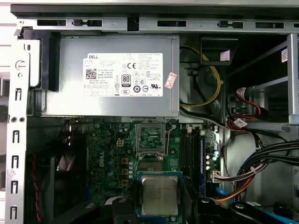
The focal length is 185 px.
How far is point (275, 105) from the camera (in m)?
0.325
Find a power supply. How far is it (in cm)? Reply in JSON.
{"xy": [112, 77], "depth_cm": 17.9}
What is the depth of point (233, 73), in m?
0.308
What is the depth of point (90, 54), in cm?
17.9
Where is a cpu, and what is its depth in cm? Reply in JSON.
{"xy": [160, 195], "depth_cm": 14.9}
